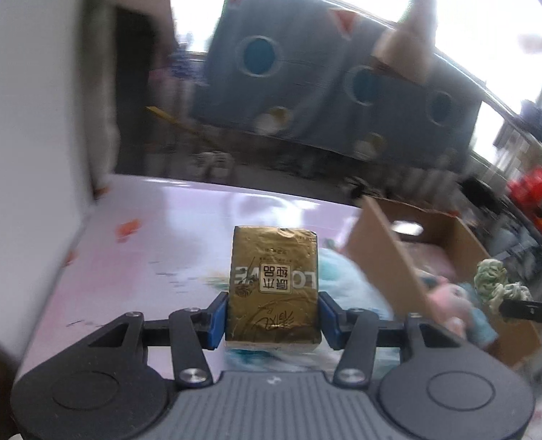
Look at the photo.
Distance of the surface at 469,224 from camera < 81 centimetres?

no

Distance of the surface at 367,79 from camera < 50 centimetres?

no

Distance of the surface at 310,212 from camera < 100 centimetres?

yes

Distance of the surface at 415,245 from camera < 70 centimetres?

yes

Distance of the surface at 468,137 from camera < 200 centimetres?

yes

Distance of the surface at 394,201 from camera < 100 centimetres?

yes

